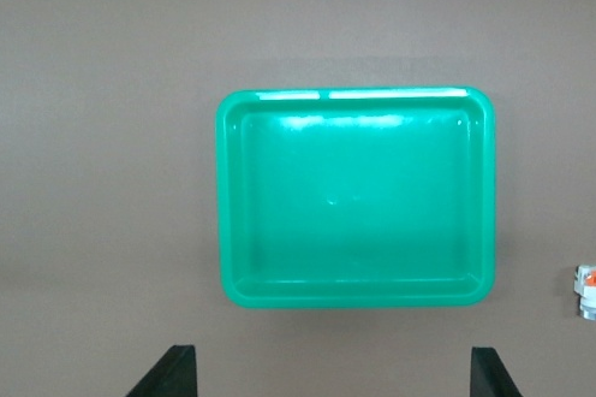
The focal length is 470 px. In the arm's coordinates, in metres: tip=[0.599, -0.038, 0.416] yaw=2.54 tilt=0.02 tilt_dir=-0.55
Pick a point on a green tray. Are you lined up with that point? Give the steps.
Green tray: pixel (356, 193)
Going straight down, the gripper lands at: (363, 200)
Offset right in the picture ≈ -0.008 m
Offset up in the picture ≈ 0.009 m
Picture right, in the arm's axes = (cos(yaw), sin(yaw)) = (cos(2.54), sin(2.54)) = (-0.824, 0.566)
Picture up, in the arm's axes = (-sin(yaw), cos(yaw)) = (-0.566, -0.824)
Move = offset right × picture right + offset up × picture up = -0.008 × (-0.824, 0.566) + 0.009 × (-0.566, -0.824) = (0.001, -0.012) m
Goal = tip + move = (0.599, -0.038) + (0.001, -0.012) = (0.600, -0.050) m
Length of the move = √(0.001² + (-0.012)²) = 0.012 m
Lined up (within 0.02 m)? 0.012 < 0.02, so yes
